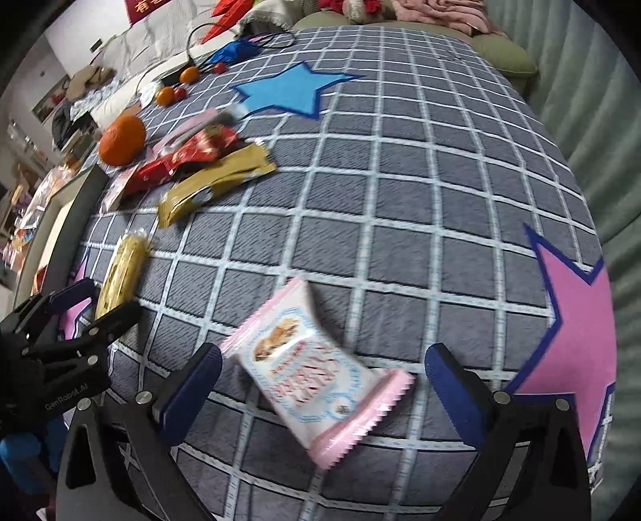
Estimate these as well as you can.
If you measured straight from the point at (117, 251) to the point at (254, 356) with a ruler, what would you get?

That's roughly 159 mm.

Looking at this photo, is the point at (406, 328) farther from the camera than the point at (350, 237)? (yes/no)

no

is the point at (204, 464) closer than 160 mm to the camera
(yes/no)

yes

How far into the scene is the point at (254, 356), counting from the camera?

It's about 106 mm away.

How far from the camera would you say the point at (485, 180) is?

I'd estimate 143 mm.

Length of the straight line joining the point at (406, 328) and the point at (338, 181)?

Somewhere around 100 mm.

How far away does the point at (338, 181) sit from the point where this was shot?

Roughly 154 mm from the viewpoint.

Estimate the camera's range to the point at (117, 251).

That's 153 mm.

